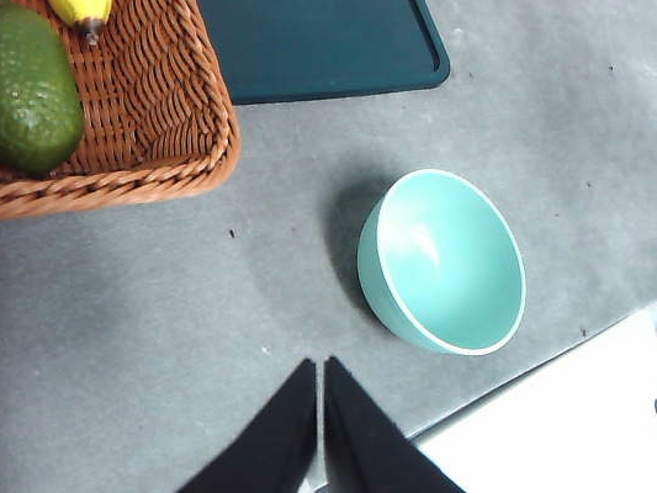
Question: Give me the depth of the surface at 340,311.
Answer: 36.4 cm

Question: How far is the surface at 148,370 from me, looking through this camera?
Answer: 28.8 cm

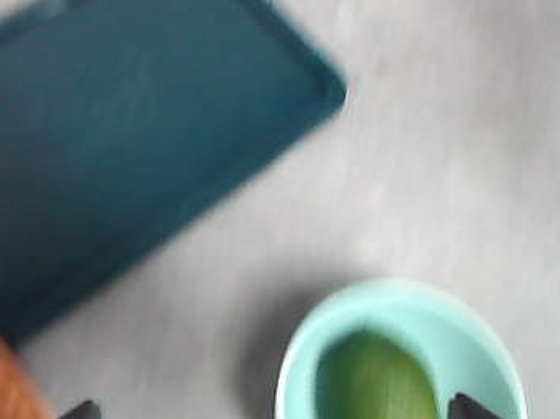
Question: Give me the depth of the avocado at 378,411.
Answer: 34.4 cm

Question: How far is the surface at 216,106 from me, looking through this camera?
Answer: 43.6 cm

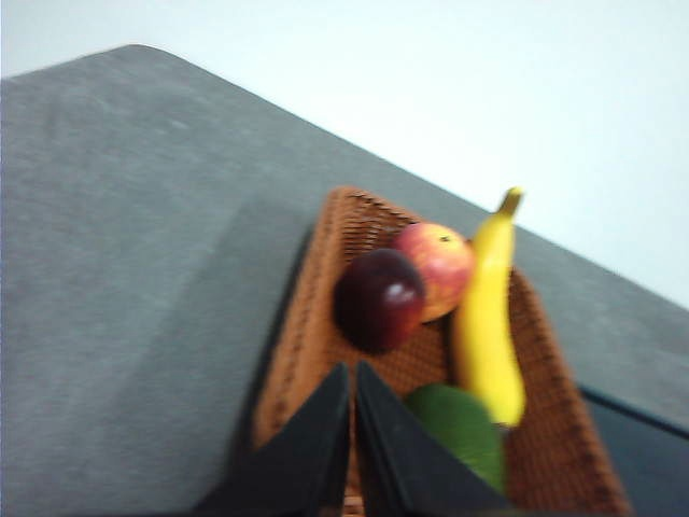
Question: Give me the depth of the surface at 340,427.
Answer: 9.6 cm

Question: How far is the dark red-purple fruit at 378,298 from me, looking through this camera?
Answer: 30.8 cm

